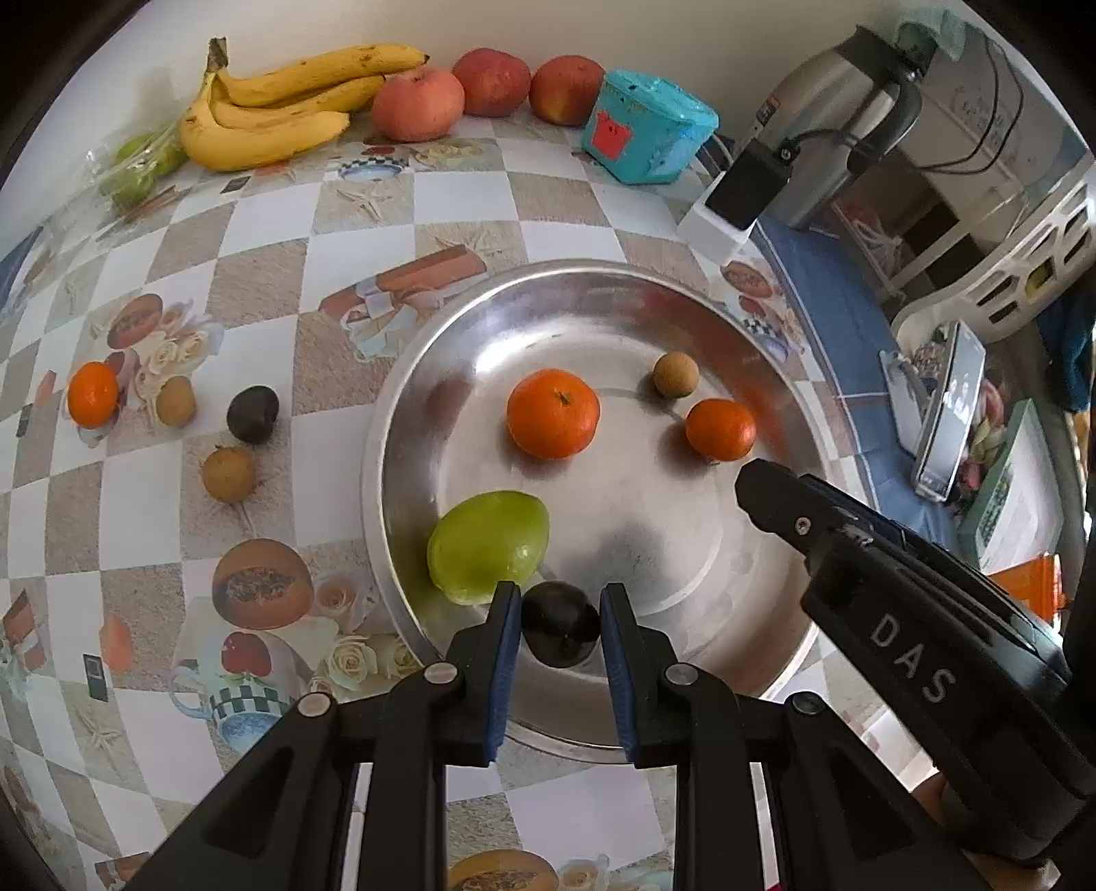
Estimate the orange @ (553,412)'s real width, not how big it looks in the image. Answer in cm. Return JSON.

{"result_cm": 4}

Please give distance of the orange @ (553,412) from the dark fruit @ (561,623). Answer in cm. Return JSON.

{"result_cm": 9}

Could you figure out which of the dark fruit @ (561,623) and the bowl @ (641,512) is farther away? Return JSON.

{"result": "bowl"}

